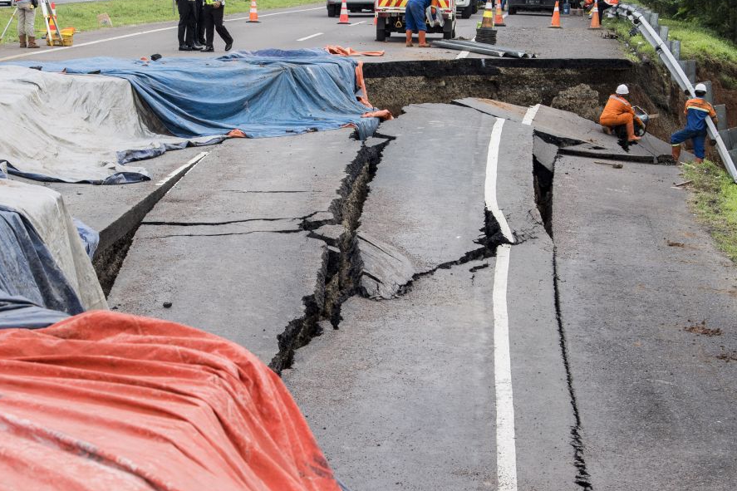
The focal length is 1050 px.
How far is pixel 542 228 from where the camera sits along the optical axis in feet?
44.1

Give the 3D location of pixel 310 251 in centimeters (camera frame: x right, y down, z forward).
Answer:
(-61, 6, 1103)

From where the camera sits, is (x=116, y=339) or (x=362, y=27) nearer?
(x=116, y=339)

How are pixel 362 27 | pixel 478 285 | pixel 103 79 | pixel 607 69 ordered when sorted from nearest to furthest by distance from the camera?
pixel 478 285
pixel 103 79
pixel 607 69
pixel 362 27

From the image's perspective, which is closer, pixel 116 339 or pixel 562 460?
pixel 116 339

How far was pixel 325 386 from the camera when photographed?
8.75 meters

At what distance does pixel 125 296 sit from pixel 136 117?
668 cm

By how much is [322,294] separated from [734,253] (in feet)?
18.7

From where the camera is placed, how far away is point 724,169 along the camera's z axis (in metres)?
18.7

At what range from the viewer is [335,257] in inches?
441

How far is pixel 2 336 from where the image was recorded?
509 cm

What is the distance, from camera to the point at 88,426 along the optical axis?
4157mm

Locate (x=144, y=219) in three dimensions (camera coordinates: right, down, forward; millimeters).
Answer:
(-2525, -291, 11843)

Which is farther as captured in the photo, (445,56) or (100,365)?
(445,56)

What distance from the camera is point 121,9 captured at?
38394 mm

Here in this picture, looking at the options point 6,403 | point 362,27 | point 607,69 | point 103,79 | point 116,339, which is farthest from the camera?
point 362,27

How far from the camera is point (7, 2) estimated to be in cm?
3829

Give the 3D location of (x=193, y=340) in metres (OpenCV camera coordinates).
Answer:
(-0.86, 0.46, 5.13)

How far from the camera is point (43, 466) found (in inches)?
147

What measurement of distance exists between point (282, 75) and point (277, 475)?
14.5 metres

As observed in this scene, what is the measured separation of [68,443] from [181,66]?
48.0ft

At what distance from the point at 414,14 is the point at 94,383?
858 inches

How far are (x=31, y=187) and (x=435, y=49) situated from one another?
16920 mm
